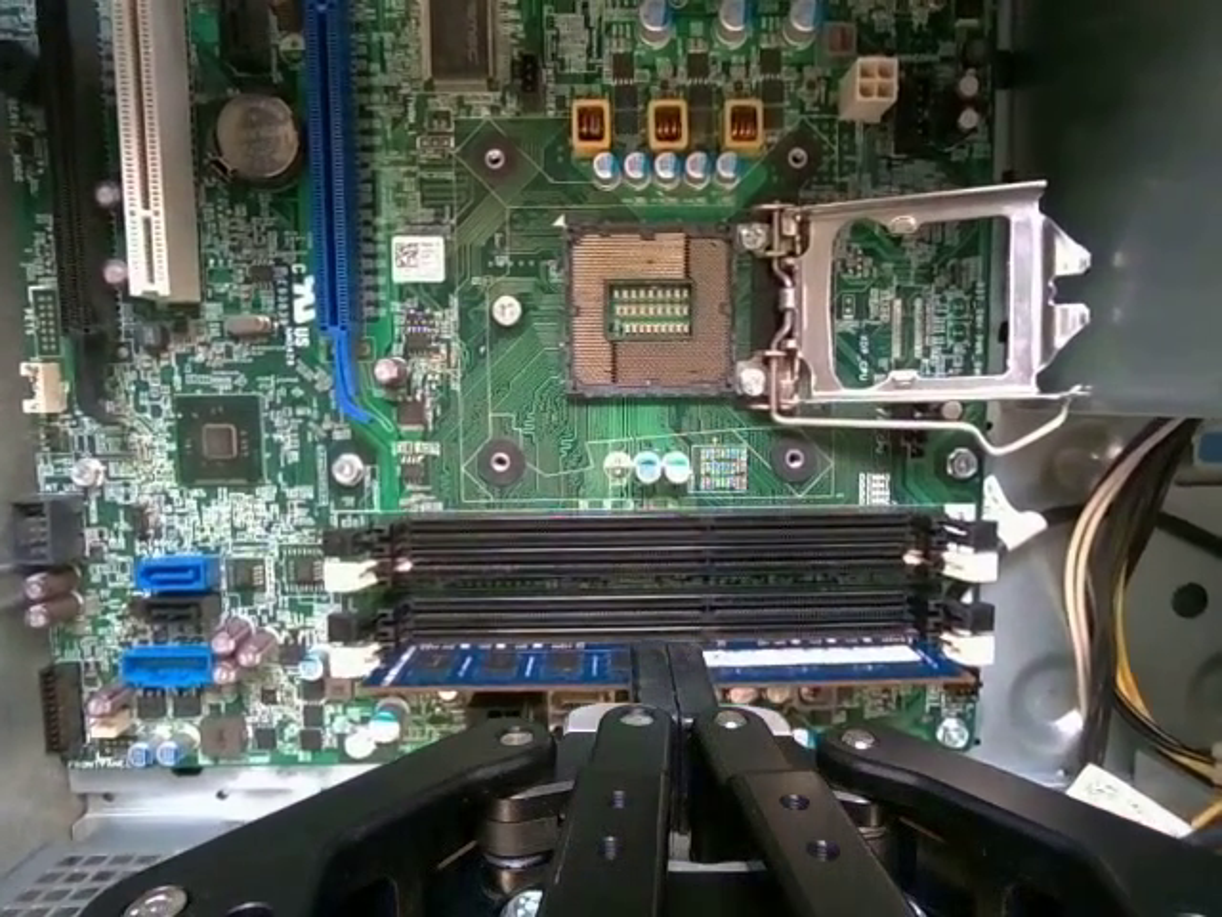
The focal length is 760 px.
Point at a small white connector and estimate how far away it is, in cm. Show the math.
Location: (871, 81)
Opposite edges: (841, 89), (898, 89)
Size in pixels = 898 − 841 = 57 px
Physical size ≈ 1.3 cm
Depth = focal length × physical size / size in pixels = 760 × 1.3 / 57 = 17.3 cm
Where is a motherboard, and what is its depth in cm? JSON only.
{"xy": [401, 287], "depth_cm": 18.8}
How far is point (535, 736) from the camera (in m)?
0.110
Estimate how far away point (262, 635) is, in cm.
19.6
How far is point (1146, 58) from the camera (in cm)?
14.7
